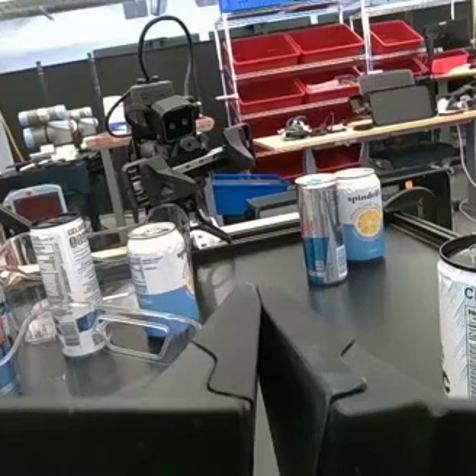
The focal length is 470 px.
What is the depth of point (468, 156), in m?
3.454
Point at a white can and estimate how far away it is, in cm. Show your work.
Pixel: (357, 180)
Edge pixels: (357, 168), (364, 261)
Span in pixels = sqrt((364 - 357)^2 + (261 - 168)^2) = 93 px
Actual span: about 12.6 cm
Distance from the camera = focal length * actual span / span in pixels = 470 * 12.6 / 93 = 63.7 cm
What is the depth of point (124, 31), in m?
4.665
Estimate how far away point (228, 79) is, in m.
4.150
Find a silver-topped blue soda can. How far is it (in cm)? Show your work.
Pixel: (321, 231)
Edge pixels: (314, 174), (328, 283)
Span in pixels = sqrt((328 - 314)^2 + (283 - 174)^2) = 110 px
Actual span: about 14.0 cm
Distance from the camera = focal length * actual span / span in pixels = 470 * 14.0 / 110 = 59.8 cm
